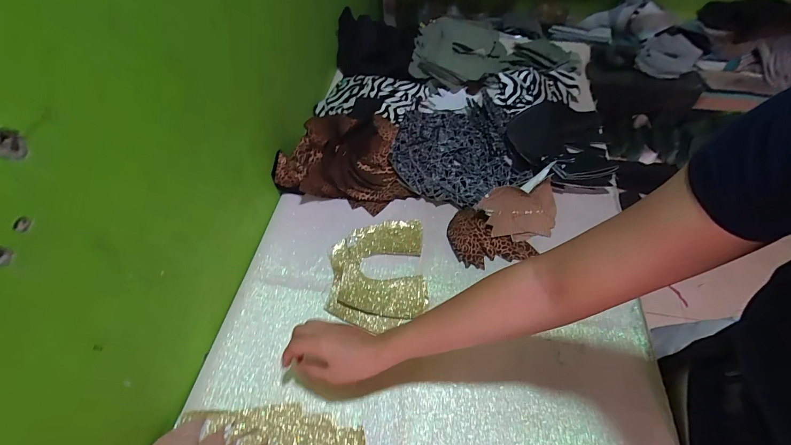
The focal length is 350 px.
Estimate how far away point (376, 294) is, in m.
0.535
